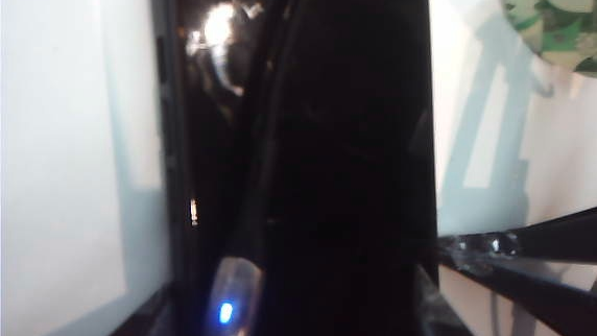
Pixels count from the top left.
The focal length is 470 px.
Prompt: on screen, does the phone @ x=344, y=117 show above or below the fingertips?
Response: Above.

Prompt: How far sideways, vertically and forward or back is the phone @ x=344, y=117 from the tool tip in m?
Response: Right by 0.01 m, then up by 0.02 m, then forward by 0.04 m.

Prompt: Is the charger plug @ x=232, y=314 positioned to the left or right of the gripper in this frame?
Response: Left.

